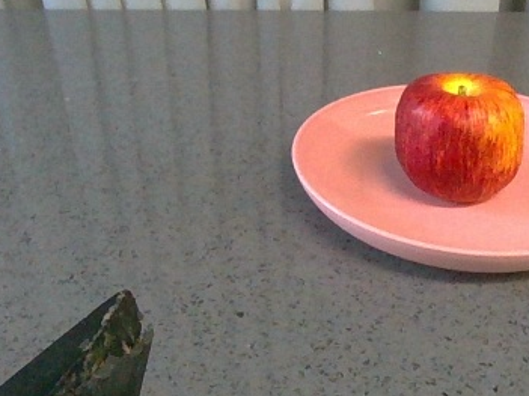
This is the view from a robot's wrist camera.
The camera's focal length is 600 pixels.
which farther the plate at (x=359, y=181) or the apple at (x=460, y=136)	the plate
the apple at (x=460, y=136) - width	0.07 metres
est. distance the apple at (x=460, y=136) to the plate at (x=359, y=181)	0.08 metres
